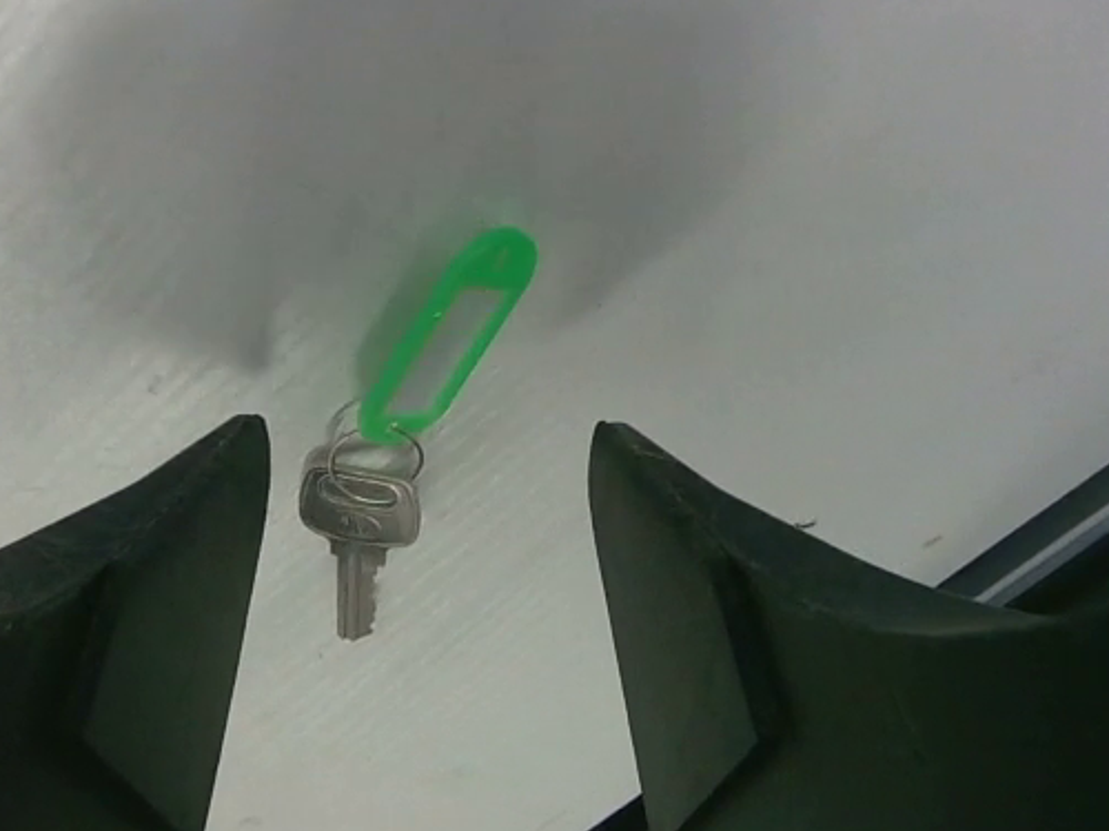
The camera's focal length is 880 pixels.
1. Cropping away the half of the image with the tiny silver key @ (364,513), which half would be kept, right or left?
Right
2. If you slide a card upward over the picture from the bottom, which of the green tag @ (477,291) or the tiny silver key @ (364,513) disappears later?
The green tag
